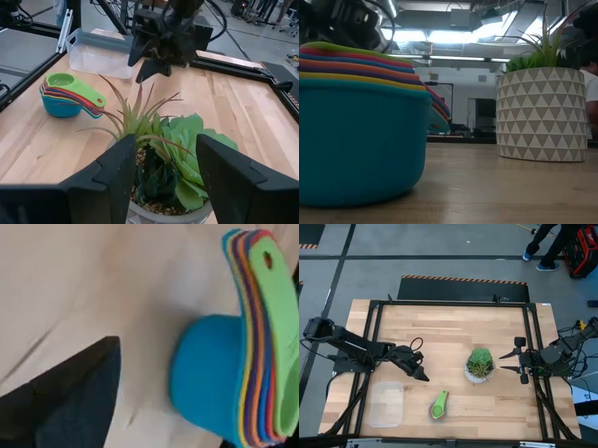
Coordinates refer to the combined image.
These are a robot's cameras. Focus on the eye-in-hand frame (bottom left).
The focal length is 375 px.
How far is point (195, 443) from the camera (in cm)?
30.4
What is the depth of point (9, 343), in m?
0.156
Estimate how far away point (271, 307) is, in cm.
20.7
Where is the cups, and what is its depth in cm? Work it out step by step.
Position in the image: (254, 362)
Edges: (215, 433), (287, 267)
Size in pixels = √((287 - 215)² + (433 - 267)²) = 181 px
Actual size ≈ 11.4 cm
Depth = focal length · actual size / size in pixels = 375 · 11.4 / 181 = 23.6 cm
